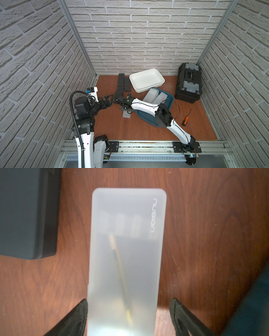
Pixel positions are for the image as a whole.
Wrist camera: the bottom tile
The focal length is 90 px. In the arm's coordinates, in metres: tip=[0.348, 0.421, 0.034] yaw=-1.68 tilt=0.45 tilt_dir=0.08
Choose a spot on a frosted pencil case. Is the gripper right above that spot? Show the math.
Frosted pencil case: at (126, 255)
Spot straight below the gripper: (131, 296)
Error right in the picture ≈ -0.006 m
Error up in the picture ≈ 0.045 m
Picture right, in the arm's axes = (cos(yaw), sin(yaw)) = (cos(-1.68), sin(-1.68)) = (-0.109, -0.994)
Picture up, in the arm's axes = (-sin(yaw), cos(yaw)) = (0.994, -0.109)
Move = error right × picture right + error up × picture up = -0.006 × (-0.109, -0.994) + 0.045 × (0.994, -0.109) = (0.045, 0.001) m
Goal = tip + move = (0.348, 0.421) + (0.045, 0.001) = (0.393, 0.422) m
Distance to move = √(0.045² + 0.001²) = 0.045 m
Lined up (within 0.02 m)? 0.045 ≥ 0.02, so no
